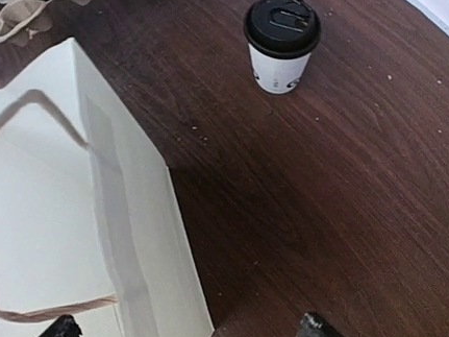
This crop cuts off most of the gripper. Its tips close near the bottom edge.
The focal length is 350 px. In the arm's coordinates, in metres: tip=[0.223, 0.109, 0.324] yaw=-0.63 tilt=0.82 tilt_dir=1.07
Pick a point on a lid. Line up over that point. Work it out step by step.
Lid: pixel (283, 28)
Going straight down, the gripper lands at: (228, 298)
Gap right in the image ≈ 0.080 m
Gap up in the image ≈ 0.267 m
Image right, in the arm's axes = (cos(yaw), sin(yaw)) = (cos(-0.63), sin(-0.63)) = (0.808, -0.589)
Image up, in the arm's axes = (-sin(yaw), cos(yaw)) = (0.589, 0.808)
Move = gap right × image right + gap up × image up = 0.080 × (0.808, -0.589) + 0.267 × (0.589, 0.808) = (0.222, 0.169) m
Goal = tip + move = (0.223, 0.109) + (0.222, 0.169) = (0.445, 0.278) m
Distance to move = √(0.222² + 0.169²) = 0.279 m
Lined up before moving (within 0.02 m)? 0.279 ≥ 0.02, so no
